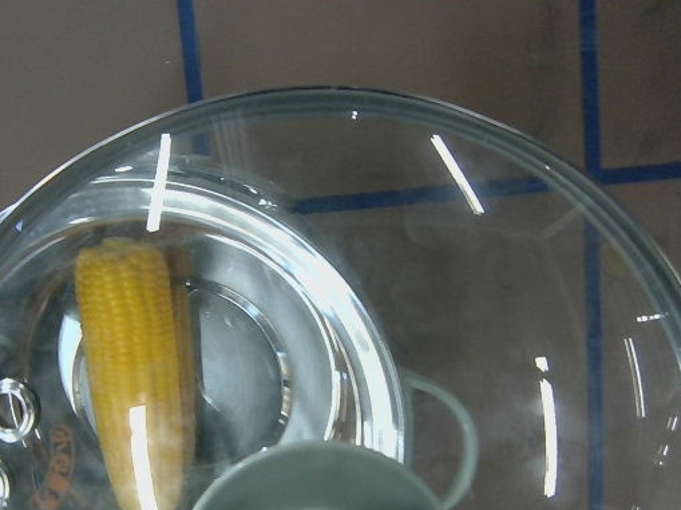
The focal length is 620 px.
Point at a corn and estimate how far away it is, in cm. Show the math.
Location: (129, 304)
Edge pixels: (92, 401), (192, 386)
Size in the image = sqrt((192 - 92)**2 + (401 - 386)**2) = 101 px
Real size ~ 4.3 cm
Distance = focal length * real size / size in the image = 620 * 4.3 / 101 = 26.4 cm
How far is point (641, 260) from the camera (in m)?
0.191
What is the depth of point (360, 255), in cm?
40.3
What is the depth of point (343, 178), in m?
0.402
